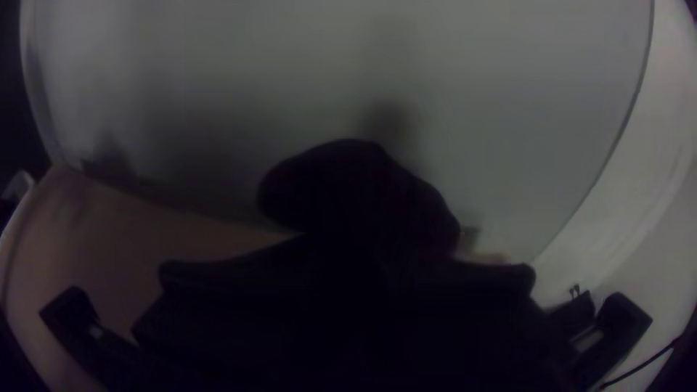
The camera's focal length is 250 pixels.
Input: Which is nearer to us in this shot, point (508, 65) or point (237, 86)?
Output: Going with point (508, 65).
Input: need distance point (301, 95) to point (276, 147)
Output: Best guess: 0.10 m.
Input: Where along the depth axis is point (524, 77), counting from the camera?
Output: The camera is 0.28 m from point (524, 77).
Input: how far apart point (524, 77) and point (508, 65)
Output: The distance is about 0.03 m.
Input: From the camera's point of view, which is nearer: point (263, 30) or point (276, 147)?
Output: Point (263, 30) is in front.
